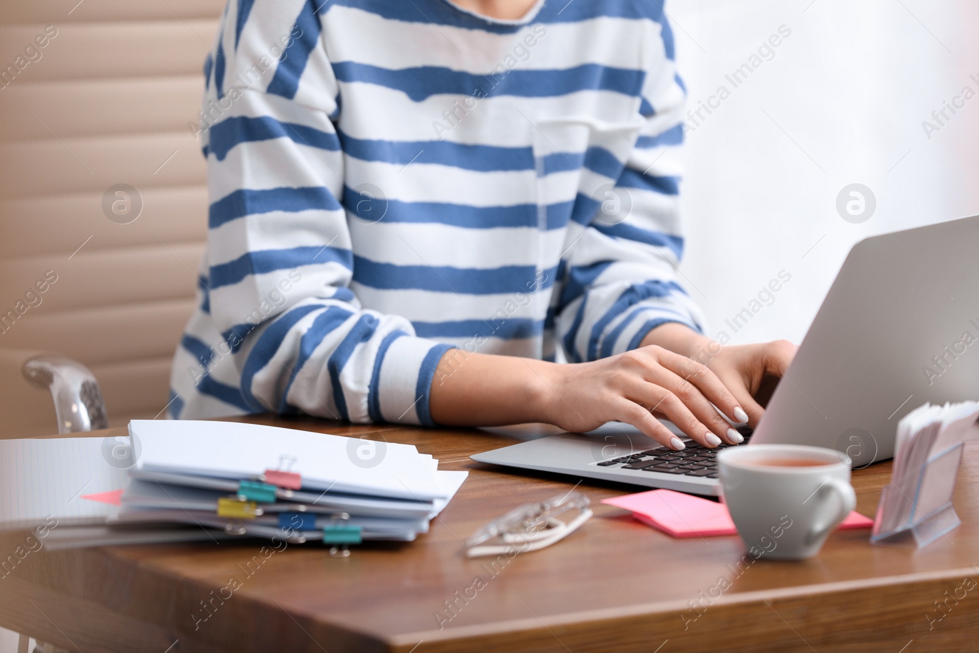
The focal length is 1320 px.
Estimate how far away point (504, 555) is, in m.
0.990
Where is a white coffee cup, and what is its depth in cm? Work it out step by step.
Pixel: (785, 496)
Edge pixels: (721, 486), (855, 506)
Size in the image = √((855 - 721)² + (506 - 486)²) = 135 px
Actual size ≈ 9.9 cm
Depth = focal length × actual size / size in the image = 1320 × 9.9 / 135 = 96.8 cm
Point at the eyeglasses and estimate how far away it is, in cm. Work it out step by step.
Pixel: (530, 527)
Edge pixels: (466, 549), (590, 502)
Size in the image = √((590 - 466)² + (549 - 502)²) = 133 px
Actual size ≈ 10.1 cm
Depth = focal length × actual size / size in the image = 1320 × 10.1 / 133 = 100.2 cm
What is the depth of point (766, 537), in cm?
97.0
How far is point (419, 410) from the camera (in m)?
1.517
